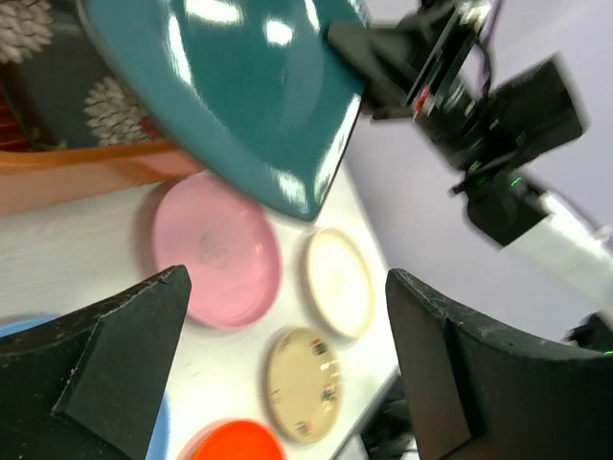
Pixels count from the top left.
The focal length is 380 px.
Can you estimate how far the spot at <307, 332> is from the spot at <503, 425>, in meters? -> 0.515 m
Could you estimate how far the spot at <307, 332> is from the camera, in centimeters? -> 56.7 cm
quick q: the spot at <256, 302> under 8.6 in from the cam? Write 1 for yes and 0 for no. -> 0
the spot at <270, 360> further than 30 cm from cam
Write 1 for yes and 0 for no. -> 1
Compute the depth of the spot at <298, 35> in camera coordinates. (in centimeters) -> 25.2 cm
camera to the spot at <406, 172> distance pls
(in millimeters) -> 850 mm
